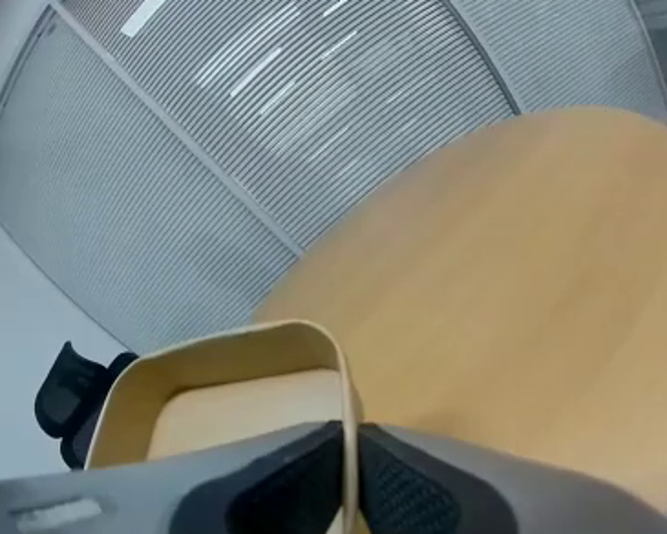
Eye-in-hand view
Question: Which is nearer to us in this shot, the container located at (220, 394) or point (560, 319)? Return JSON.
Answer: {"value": "container located at (220, 394)"}

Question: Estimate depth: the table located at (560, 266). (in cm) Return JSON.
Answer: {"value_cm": 22.2}

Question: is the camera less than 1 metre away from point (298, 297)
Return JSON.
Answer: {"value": true}

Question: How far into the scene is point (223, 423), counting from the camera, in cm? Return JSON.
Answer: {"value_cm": 14.7}

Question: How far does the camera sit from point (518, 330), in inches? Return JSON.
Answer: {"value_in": 8.3}

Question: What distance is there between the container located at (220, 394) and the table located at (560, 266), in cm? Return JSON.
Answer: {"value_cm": 30.9}

